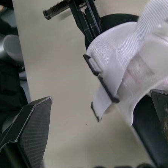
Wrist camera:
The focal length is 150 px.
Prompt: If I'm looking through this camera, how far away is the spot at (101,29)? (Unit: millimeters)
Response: 193 millimeters

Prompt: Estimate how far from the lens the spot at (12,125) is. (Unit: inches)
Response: 2.6 inches

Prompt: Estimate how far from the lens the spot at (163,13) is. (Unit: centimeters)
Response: 8.9 centimeters

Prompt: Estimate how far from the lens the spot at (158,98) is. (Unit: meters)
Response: 0.089 meters

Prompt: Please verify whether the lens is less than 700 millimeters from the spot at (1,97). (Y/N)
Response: Y

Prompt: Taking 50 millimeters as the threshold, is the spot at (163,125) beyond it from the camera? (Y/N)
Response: Y

